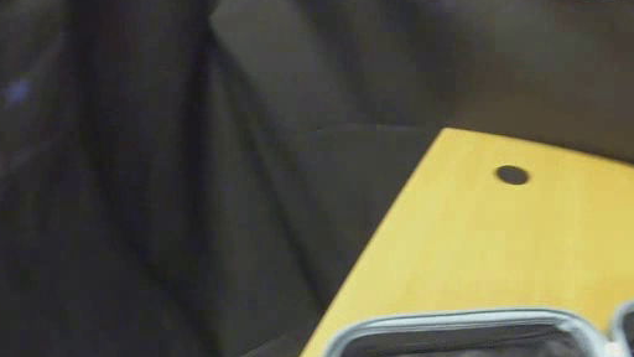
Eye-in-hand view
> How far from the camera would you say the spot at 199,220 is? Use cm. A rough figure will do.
The depth of the spot at 199,220 is 75 cm.
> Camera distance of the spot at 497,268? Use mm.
The camera is separated from the spot at 497,268 by 382 mm.
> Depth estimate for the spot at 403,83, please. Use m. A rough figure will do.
The estimated depth of the spot at 403,83 from the camera is 0.63 m.
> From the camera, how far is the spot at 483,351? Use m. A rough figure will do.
The range from the camera to the spot at 483,351 is 0.25 m.
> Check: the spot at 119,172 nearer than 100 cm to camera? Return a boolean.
True
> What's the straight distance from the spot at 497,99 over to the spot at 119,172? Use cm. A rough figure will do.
The straight-line distance between the spot at 497,99 and the spot at 119,172 is 59 cm.
